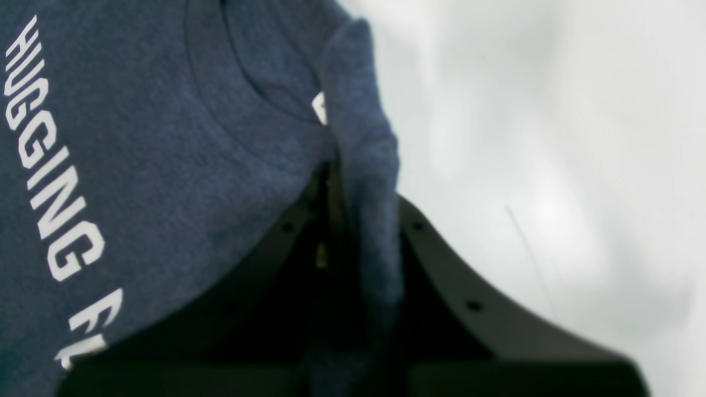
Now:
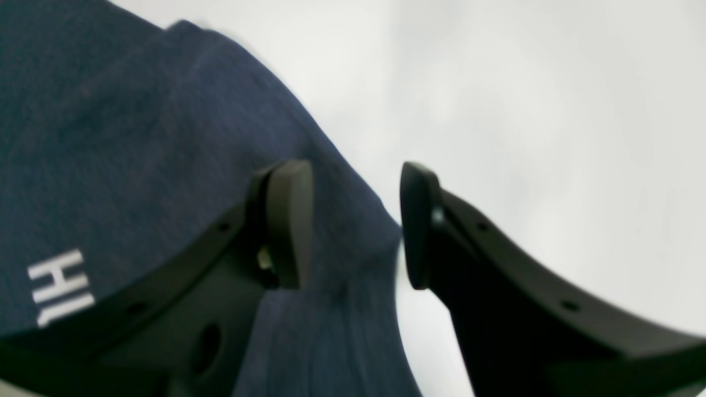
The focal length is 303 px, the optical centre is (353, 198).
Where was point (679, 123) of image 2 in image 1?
out of view
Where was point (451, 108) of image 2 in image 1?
out of view
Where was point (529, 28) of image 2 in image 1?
out of view
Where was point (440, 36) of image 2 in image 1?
out of view
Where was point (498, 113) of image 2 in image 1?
out of view
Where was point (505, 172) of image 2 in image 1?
out of view
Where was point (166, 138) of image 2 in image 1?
out of view
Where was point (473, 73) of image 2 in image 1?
out of view
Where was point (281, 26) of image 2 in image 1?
out of view
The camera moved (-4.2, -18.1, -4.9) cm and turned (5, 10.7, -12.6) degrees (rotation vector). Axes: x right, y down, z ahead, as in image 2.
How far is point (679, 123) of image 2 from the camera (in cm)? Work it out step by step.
In image 1: out of view, so can't triangulate
Estimated depth: about 20.0 cm
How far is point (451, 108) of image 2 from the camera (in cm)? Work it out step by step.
In image 1: out of view, so can't triangulate
Estimated depth: about 20.2 cm
